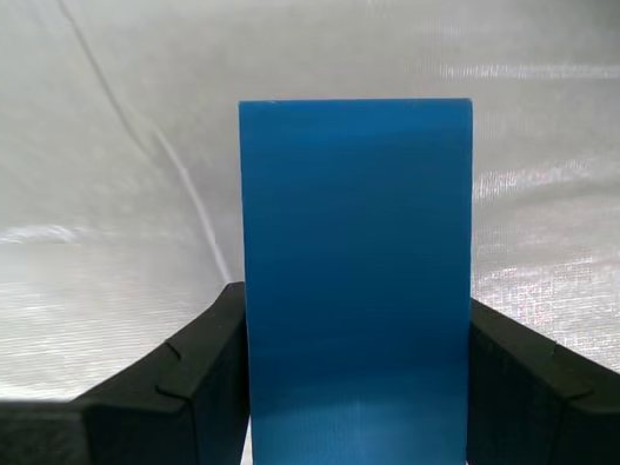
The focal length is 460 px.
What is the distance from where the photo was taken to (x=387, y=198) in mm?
78

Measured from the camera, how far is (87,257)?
0.483ft

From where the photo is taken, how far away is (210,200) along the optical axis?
5.88 inches

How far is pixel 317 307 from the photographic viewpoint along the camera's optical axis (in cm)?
7.9

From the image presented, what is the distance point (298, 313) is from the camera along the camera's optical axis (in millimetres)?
80

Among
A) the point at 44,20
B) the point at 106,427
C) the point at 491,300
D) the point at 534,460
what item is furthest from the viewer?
the point at 491,300

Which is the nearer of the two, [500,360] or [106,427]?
[106,427]

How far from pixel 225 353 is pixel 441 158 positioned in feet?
0.155

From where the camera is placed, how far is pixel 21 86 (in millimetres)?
139

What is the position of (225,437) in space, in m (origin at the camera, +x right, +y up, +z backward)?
(-0.013, -0.032, -0.073)

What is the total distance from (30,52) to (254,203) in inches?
4.31

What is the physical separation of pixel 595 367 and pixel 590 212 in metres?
0.111

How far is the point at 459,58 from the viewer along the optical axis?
0.151 m

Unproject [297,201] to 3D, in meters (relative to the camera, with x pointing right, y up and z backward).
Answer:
(-0.002, 0.005, -0.077)

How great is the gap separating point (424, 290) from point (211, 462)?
0.043 m

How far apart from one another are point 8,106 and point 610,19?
196 mm

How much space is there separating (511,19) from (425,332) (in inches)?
4.76

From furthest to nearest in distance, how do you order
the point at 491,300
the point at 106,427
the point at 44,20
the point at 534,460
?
1. the point at 491,300
2. the point at 44,20
3. the point at 534,460
4. the point at 106,427

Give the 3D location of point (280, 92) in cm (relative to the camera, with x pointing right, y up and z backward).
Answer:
(-0.9, 4.5, -14.8)

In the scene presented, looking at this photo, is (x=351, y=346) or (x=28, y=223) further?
(x=28, y=223)

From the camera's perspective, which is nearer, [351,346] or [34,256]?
[351,346]

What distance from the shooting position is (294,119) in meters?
0.076

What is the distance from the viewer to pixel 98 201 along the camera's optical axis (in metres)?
0.145
